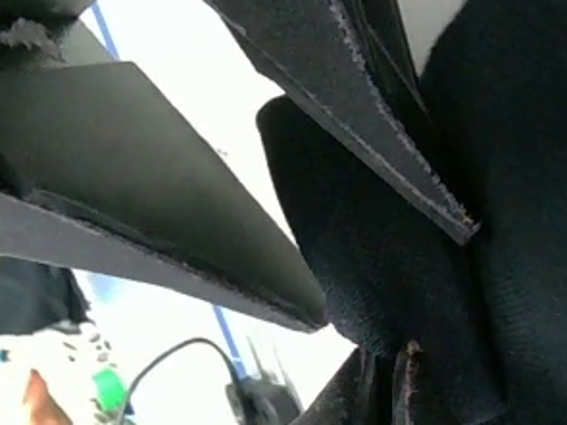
Which is further into the scene, point (318,387) or point (427,345)?
A. point (427,345)
B. point (318,387)
B. point (318,387)

what depth is point (100,252) at
A. 266 mm
B. 125 mm
C. 59 mm
B. 125 mm

Need depth of point (270,418) from the camera.
A. 316 mm
B. 492 mm
A. 316 mm

How much distance lies between point (535,275) and point (318,387), point to point?
A. 173 mm
B. 91 mm
A. 173 mm

